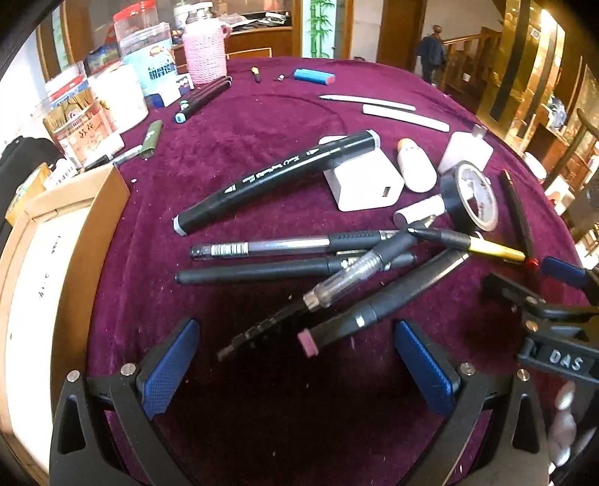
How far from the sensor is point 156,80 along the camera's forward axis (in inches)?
10.51

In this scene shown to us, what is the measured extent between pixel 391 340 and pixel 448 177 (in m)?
0.124

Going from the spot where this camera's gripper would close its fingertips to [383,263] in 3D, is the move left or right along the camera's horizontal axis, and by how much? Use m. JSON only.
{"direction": "right", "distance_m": 0.044}

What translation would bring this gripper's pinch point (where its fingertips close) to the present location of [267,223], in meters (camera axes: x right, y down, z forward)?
(-0.020, -0.053, 0.018)

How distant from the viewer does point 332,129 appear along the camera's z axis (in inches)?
8.56

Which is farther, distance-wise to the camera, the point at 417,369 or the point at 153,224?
the point at 153,224

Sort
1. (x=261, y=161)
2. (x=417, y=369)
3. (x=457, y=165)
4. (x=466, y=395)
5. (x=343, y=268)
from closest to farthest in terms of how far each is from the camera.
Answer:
(x=466, y=395) → (x=417, y=369) → (x=343, y=268) → (x=457, y=165) → (x=261, y=161)

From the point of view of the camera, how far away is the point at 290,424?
0.086 metres

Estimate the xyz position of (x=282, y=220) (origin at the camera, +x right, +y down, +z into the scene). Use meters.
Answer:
(-0.010, -0.020, 0.149)

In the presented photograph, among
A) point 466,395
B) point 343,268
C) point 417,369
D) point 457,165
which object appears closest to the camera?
point 466,395

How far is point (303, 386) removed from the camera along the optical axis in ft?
0.316

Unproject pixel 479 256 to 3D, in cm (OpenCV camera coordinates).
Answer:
(13.7, 0.4, 13.5)

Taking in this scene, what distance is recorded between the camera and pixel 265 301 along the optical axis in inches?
4.72

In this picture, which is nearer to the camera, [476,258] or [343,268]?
[343,268]

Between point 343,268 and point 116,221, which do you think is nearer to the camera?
point 343,268

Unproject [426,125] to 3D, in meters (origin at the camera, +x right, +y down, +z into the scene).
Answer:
(0.172, -0.169, 0.241)

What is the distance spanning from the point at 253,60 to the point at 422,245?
1.965 ft

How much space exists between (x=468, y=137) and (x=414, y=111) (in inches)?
6.83

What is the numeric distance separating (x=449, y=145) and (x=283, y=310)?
19.5 cm

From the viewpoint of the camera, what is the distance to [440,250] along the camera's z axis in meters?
0.137

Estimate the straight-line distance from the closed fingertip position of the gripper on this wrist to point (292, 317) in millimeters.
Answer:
28

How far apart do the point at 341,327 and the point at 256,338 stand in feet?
0.129

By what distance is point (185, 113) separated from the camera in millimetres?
239

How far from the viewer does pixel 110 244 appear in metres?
0.138

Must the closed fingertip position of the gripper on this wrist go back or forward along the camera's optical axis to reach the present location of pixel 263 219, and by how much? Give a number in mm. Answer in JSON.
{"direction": "forward", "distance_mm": 19}

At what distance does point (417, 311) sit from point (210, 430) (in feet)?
0.419

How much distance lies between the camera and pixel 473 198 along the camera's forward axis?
16.1 cm
